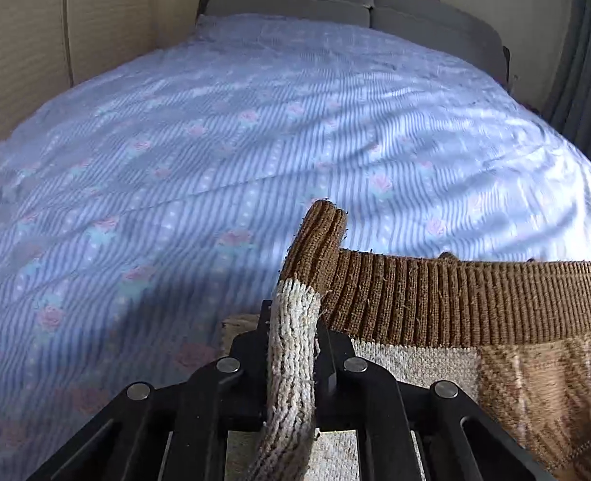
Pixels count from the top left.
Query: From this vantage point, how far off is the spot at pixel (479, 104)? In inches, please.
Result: 25.1 inches from the camera.
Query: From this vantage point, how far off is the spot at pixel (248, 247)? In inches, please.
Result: 7.4 inches from the camera.
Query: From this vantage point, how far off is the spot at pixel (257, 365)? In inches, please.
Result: 3.2 inches from the camera.
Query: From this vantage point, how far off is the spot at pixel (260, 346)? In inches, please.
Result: 3.5 inches from the camera.
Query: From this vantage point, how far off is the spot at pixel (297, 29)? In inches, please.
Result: 39.9 inches from the camera.
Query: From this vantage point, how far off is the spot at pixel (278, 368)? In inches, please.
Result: 3.0 inches from the camera.
